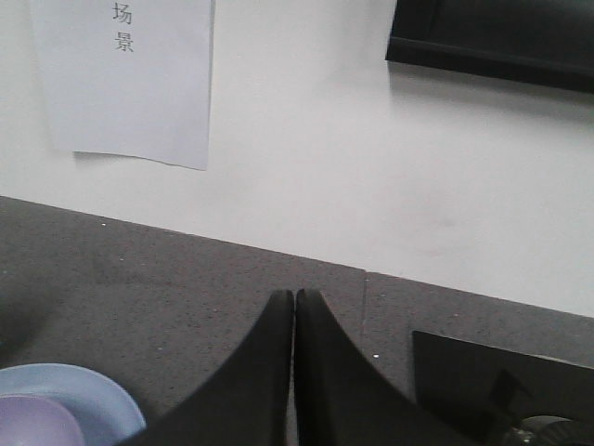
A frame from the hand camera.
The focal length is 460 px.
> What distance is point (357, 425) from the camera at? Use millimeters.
62 millimeters
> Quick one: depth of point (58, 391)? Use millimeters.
425 millimeters
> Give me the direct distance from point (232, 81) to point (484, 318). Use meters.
0.44 meters
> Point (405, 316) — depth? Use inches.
23 inches
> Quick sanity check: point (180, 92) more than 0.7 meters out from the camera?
no
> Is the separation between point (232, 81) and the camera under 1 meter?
yes
